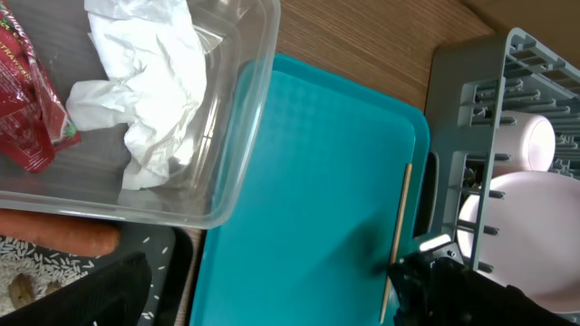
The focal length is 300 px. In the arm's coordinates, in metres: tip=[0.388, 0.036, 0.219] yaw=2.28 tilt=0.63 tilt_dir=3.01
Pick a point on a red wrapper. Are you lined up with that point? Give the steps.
Red wrapper: at (39, 132)
Spot straight below the gripper: (182, 186)
Gap right in the picture: about -0.105 m
Gap up in the picture: about 0.048 m
Picture right, in the arm's axes = (cos(yaw), sin(yaw)) = (cos(2.28), sin(2.28)) = (-0.651, 0.759)
Picture up, in the arm's axes = (-sin(yaw), cos(yaw)) = (-0.759, -0.651)
Move = gap right * picture right + gap up * picture up = -0.105 * (-0.651, 0.759) + 0.048 * (-0.759, -0.651) = (0.032, -0.111) m
New position = tip + move = (0.388, 0.036) + (0.032, -0.111) = (0.420, -0.075) m
Distance to move = sqrt(0.032^2 + (-0.111)^2) = 0.116 m
Lined up (within 0.02 m)? 0.116 >= 0.02, so no
